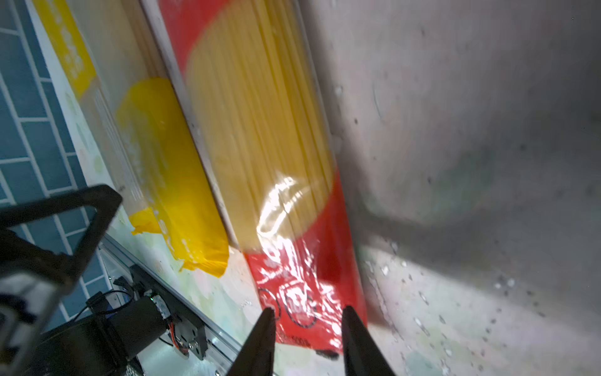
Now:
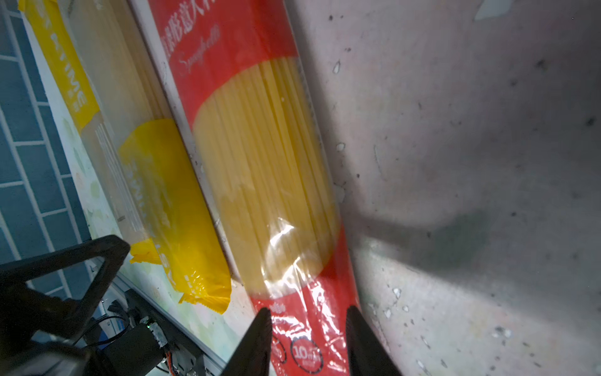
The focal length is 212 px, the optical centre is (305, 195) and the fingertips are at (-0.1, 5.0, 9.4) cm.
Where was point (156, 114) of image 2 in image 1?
[151, 72]
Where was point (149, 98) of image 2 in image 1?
[143, 55]
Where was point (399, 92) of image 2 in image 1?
[401, 19]
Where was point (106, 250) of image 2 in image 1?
[97, 200]
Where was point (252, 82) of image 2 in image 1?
[243, 14]
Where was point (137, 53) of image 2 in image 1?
[129, 5]
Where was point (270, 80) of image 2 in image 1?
[262, 8]
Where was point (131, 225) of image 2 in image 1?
[131, 194]
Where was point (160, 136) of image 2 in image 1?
[155, 95]
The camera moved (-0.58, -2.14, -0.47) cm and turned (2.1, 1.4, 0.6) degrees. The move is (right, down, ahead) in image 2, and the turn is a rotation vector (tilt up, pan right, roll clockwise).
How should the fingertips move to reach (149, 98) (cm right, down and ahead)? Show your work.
Same point in image 1: (143, 55)
Lens distortion: small, but non-square pixels can throw off triangulation
Estimated depth ≈ 17.0 cm
Right of the camera ≈ -12.5 cm
Down from the camera ≈ -7.4 cm
From the fingertips = (right, down, depth) - fingertips = (-12.5, -7.4, 17.0) - (-0.1, 5.0, 9.4) = (-12.4, -12.4, 7.6) cm
If I closed now, would that point be between the fingertips? no
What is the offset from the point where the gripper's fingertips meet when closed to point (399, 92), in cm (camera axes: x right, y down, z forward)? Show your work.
Same point in image 1: (401, 19)
Lens distortion: small
With the camera's turn undone = (401, 19) rotated by (-2.1, -1.4, -0.6) degrees = (390, 33)
Parallax in y = 33 - 92 = -59 px
Pixels from centre = 33 - 195 = -162 px
Depth = (focal length · move down - pixels from centre · move ahead) / parallax = (212 · (-2.14) - (-162) · (-0.47)) / (-59) = (-453.68 - 76.14) / (-59) = -529.82 / (-59) = 9.0 cm
Right of the camera ≈ 4.0 cm
Down from the camera ≈ -4.1 cm
From the fingertips = (right, down, depth) - fingertips = (4.0, -4.1, 9.0) - (-0.1, 5.0, 9.4) = (4.1, -9.1, -0.4) cm
If I closed now, would that point be between the fingertips? no
